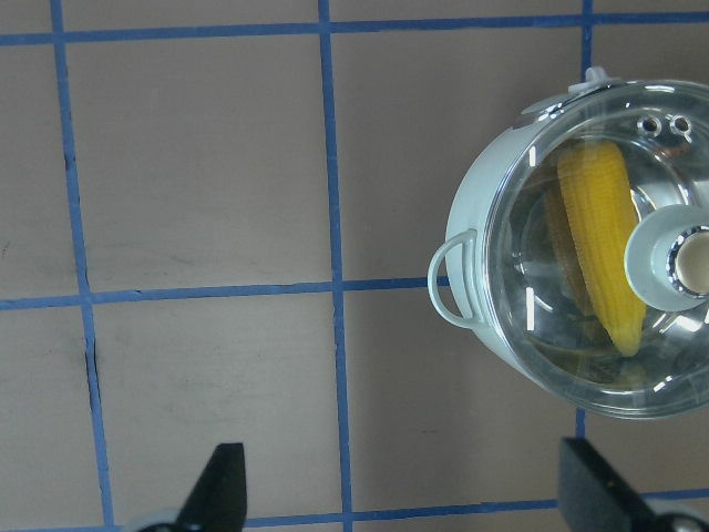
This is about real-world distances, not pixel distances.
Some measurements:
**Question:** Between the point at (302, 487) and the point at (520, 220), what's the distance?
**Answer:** 33.6 centimeters

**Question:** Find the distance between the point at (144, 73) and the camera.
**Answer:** 46.6 centimeters

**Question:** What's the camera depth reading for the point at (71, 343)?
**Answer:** 49.2 centimeters

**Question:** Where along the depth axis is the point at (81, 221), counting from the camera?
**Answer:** 47.9 centimeters

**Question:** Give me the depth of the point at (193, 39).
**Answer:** 46.3 centimeters

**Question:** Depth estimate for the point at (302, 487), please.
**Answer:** 51.6 centimeters

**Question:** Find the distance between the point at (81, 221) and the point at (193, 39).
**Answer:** 19.7 centimeters

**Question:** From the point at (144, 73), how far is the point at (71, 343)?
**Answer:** 26.4 centimeters

